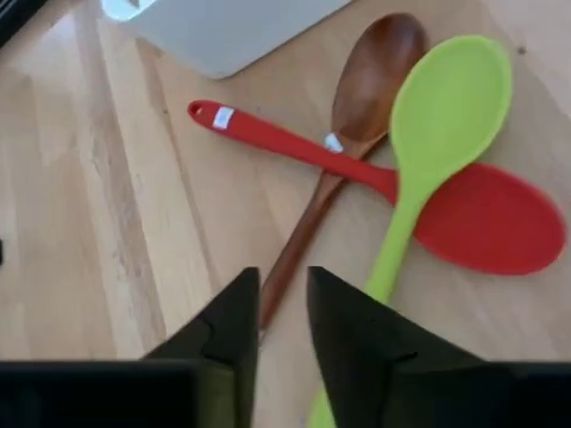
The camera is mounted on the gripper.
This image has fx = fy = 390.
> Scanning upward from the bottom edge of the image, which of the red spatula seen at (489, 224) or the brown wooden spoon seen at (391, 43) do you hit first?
the red spatula
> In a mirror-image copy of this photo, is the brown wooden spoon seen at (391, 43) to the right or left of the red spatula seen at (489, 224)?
right
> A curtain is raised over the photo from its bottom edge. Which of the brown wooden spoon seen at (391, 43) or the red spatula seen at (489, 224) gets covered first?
the red spatula
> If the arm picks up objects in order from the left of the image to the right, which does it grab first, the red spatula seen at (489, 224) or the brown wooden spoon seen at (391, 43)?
the brown wooden spoon
